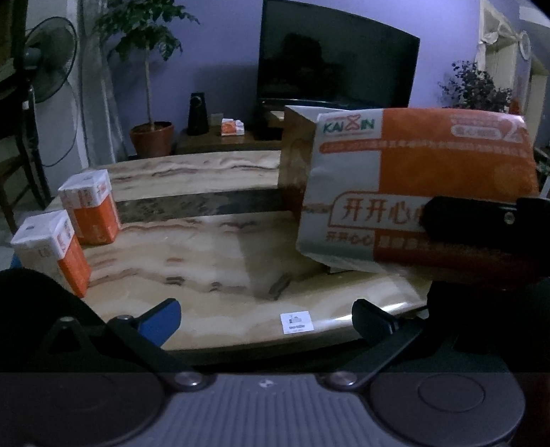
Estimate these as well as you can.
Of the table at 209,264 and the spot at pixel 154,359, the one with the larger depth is the table at 209,264.
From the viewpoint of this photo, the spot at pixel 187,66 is 53.5 inches away.
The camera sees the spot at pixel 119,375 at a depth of 2.1 inches.
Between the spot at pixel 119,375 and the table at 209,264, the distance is 14.9 inches.
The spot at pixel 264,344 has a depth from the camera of 12.6 inches.
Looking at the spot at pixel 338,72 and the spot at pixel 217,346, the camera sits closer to the spot at pixel 217,346.
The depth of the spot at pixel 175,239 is 18.5 inches.
